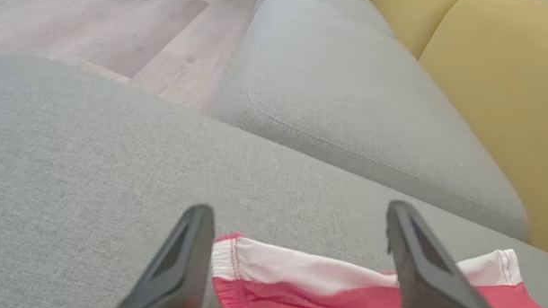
more distant of point (424, 42) / point (380, 135): Point (424, 42)
point (310, 149)/point (91, 88) closer to camera: Point (91, 88)
point (522, 252) observed depth: 48.2 cm
farthest of point (496, 48) and point (169, 72): Point (169, 72)
